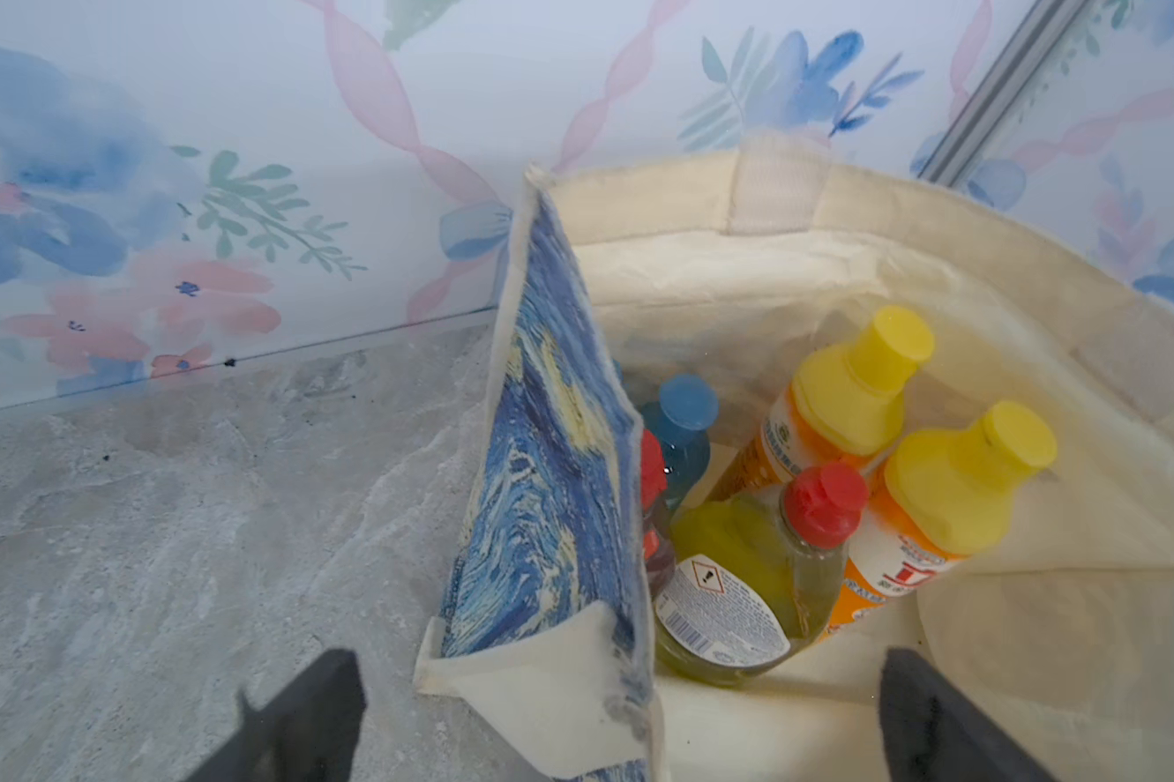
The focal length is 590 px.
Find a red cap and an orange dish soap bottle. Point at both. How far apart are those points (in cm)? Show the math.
Red cap: pixel (825, 497), depth ≈ 24.1 cm
Orange dish soap bottle: pixel (837, 417), depth ≈ 27.2 cm
Difference in the image plane ≈ 3.1 cm
Depth difference = 27.2 − 24.1 = 3.1 cm
Distance = √(difference in the image plane² + depth difference²) = √(3.1² + 3.1²) = 4.4 cm
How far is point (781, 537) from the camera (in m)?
0.261
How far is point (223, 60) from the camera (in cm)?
31.7
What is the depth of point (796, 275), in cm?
25.9
